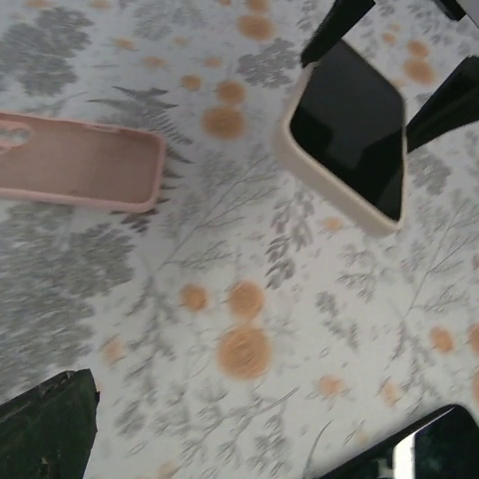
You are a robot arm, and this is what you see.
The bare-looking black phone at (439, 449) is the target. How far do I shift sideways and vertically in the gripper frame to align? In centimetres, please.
right 10.2 centimetres and down 19.3 centimetres

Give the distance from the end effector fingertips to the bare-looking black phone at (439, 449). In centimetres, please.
26.1 centimetres

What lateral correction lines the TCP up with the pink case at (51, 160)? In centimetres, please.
left 19.9 centimetres

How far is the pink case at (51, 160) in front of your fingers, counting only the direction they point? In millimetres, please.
267 millimetres

